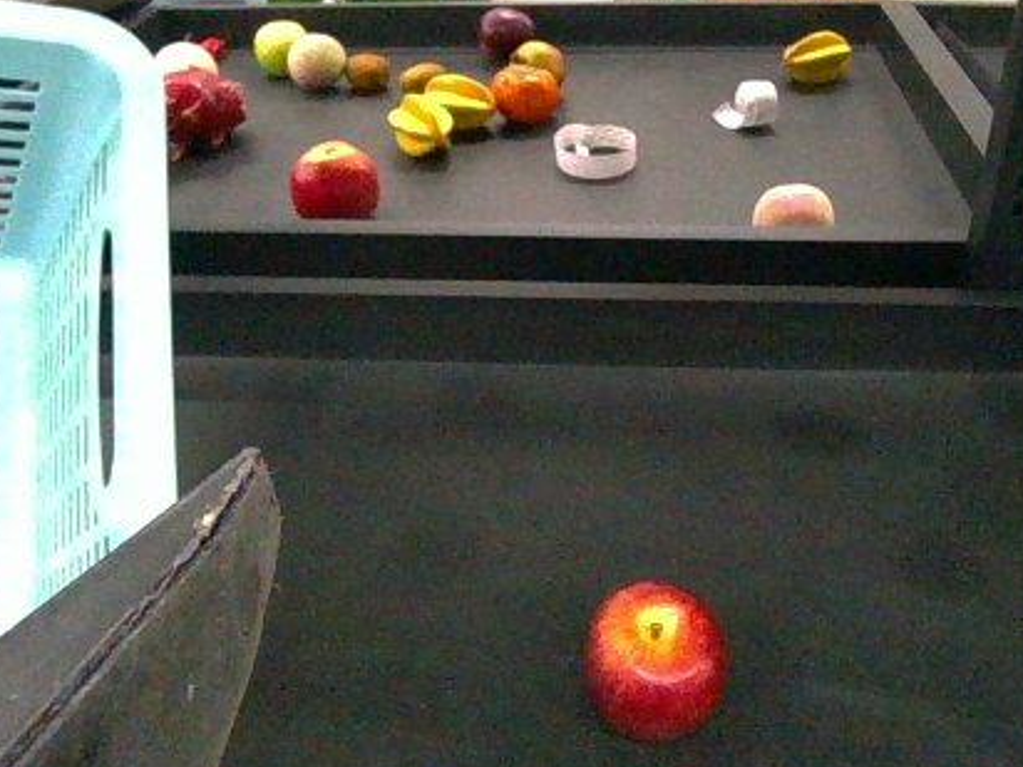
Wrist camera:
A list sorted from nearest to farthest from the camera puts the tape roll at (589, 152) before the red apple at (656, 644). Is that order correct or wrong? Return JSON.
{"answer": "wrong"}
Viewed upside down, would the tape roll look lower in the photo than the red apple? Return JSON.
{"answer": "yes"}
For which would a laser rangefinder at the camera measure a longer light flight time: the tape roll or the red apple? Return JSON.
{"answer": "the tape roll"}
